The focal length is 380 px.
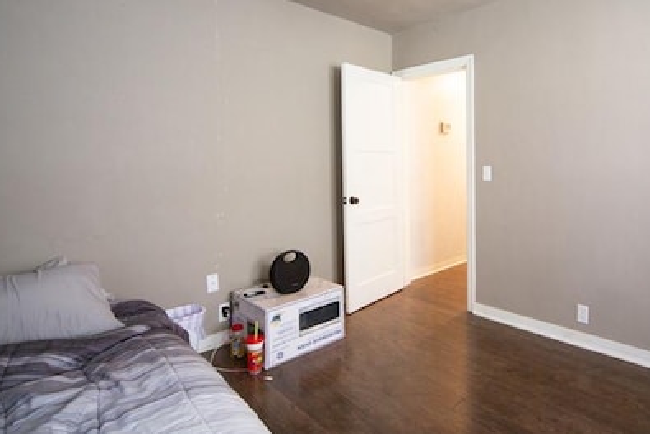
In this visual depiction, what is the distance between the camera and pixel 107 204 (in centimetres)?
250

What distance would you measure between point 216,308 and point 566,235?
2.47 meters

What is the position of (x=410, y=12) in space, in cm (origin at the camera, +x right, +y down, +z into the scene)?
(73, -173, 293)

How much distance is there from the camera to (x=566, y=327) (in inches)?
98.4

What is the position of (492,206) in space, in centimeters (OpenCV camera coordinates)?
(136, -9, 286)

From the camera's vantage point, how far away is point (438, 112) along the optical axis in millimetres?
4121

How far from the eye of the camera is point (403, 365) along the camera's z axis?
246 cm

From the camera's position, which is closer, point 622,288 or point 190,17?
point 622,288

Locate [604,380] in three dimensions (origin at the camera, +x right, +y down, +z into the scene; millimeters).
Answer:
(1623, 942, 2057)

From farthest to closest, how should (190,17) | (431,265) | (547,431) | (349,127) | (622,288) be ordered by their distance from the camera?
(431,265) → (349,127) → (190,17) → (622,288) → (547,431)

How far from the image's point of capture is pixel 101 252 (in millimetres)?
2503

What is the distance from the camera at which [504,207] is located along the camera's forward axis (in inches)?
109

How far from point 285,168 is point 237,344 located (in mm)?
1264

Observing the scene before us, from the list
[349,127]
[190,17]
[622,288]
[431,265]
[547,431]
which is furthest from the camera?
[431,265]

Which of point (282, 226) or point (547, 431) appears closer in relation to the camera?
point (547, 431)

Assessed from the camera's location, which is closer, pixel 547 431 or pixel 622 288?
pixel 547 431

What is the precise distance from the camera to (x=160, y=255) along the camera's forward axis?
8.80 ft

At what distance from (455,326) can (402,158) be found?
1.54 meters

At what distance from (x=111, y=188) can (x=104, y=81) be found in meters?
0.61

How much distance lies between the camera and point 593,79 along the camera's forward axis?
2.13 m

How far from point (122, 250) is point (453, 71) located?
269cm

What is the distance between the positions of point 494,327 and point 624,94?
1.89 metres

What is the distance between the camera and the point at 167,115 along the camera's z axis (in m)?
2.59
